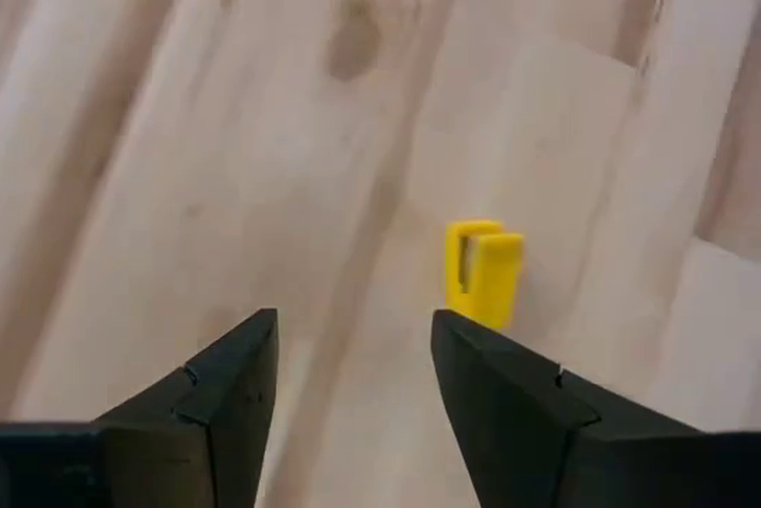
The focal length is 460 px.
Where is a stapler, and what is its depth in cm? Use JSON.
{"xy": [482, 273], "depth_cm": 14.8}
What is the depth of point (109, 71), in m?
0.156
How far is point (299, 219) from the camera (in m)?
0.164
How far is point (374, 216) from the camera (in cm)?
16.8
